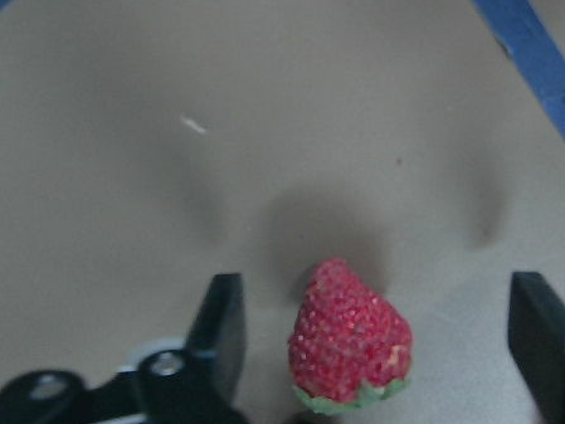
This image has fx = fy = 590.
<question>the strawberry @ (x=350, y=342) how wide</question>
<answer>Somewhere near 31 millimeters.</answer>
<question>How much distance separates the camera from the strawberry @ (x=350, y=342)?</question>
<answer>It's roughly 138 millimeters from the lens.</answer>
